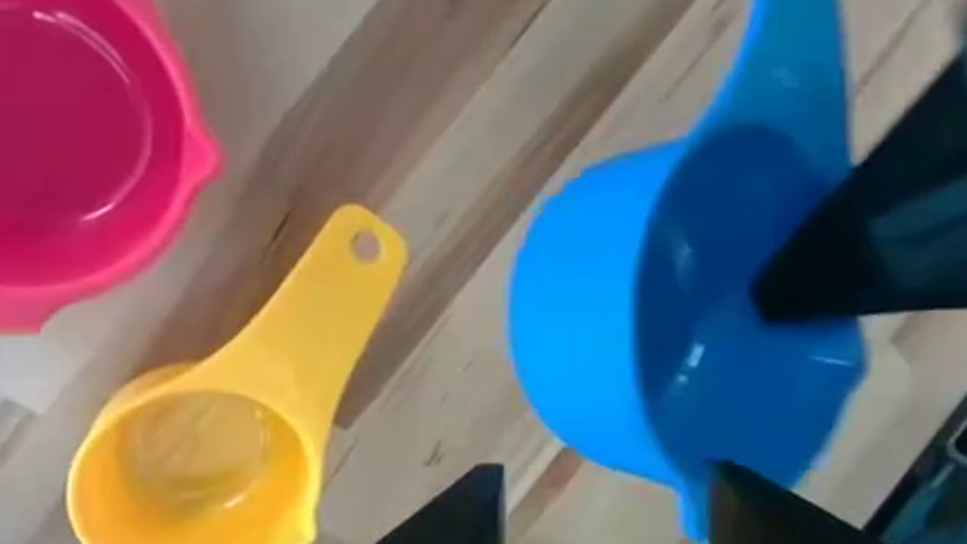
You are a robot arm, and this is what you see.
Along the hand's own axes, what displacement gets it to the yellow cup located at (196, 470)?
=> 13.7 cm to the left, 6.7 cm down and 13.5 cm forward
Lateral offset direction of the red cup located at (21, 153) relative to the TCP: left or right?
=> left
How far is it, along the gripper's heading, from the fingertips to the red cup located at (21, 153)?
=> 11.4 cm
